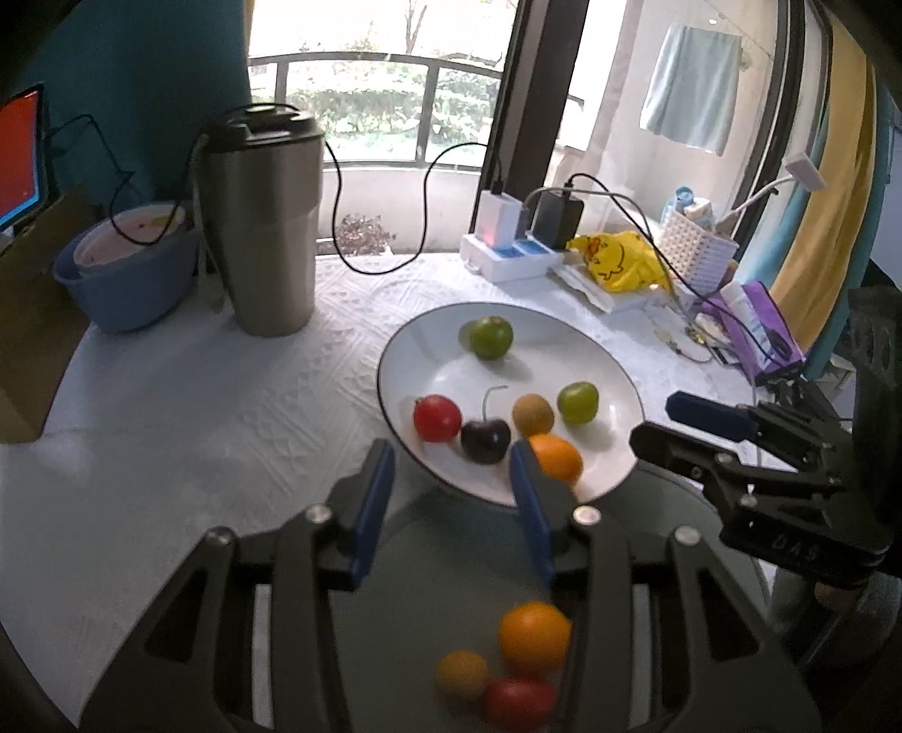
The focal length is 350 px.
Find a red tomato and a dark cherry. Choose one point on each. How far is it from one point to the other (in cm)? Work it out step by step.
Red tomato: pixel (436, 418), depth ~ 18.5 cm
Dark cherry: pixel (486, 441), depth ~ 18.0 cm
Difference in the image plane ~ 2.9 cm
Depth difference = 18.5 - 18.0 = 0.5 cm
Distance = sqrt(difference in the image plane**2 + depth difference**2) = sqrt(2.9**2 + 0.5**2) = 2.9 cm
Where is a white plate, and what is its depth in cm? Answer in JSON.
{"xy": [614, 377], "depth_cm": 23.6}
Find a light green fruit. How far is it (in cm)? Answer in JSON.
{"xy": [578, 402], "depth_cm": 20.8}
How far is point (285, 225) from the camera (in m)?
0.20
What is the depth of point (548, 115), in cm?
35.0
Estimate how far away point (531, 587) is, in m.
0.15
